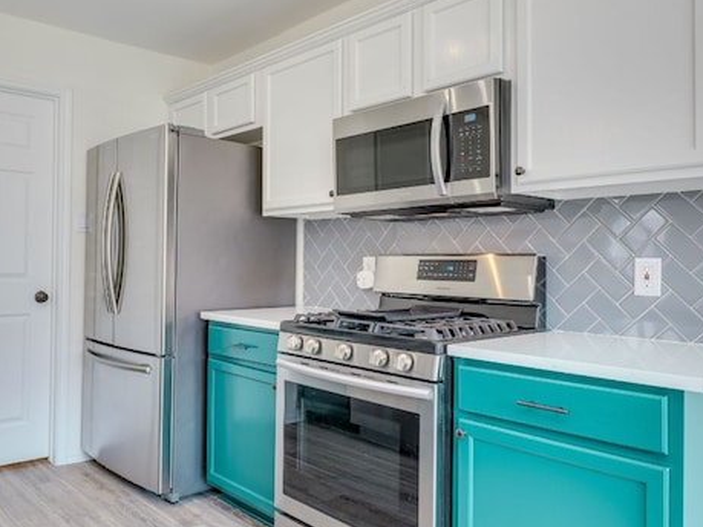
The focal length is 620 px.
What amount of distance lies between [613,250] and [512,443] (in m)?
0.79

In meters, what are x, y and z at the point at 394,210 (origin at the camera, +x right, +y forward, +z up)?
(0.17, 2.53, 0.21)

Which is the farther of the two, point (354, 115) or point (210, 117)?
point (210, 117)

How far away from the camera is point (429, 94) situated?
2.26 m

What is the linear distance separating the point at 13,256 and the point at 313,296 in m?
1.64

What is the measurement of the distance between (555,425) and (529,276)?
75 cm

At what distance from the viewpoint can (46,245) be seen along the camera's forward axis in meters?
3.35

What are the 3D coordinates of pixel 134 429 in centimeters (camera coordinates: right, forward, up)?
(-106, 296, -81)

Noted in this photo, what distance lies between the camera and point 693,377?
1410 millimetres

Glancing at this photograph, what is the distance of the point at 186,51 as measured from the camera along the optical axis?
3752mm

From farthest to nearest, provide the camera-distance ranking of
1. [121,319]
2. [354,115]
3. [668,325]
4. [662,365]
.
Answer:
[121,319] → [354,115] → [668,325] → [662,365]

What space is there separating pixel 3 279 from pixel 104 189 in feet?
2.40

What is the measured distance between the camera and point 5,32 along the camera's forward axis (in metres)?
3.16

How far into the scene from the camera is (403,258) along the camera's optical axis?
2.74 meters

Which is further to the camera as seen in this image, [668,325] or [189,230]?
[189,230]

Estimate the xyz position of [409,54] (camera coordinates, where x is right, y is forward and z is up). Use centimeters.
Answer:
(22, 237, 79)

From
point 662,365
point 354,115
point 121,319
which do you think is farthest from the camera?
point 121,319

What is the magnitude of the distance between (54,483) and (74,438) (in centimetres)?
38

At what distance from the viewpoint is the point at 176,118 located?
3725 mm

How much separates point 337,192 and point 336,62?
0.56 meters

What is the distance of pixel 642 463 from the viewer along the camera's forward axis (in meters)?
1.51

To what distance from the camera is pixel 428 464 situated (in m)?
1.87

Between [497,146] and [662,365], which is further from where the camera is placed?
[497,146]
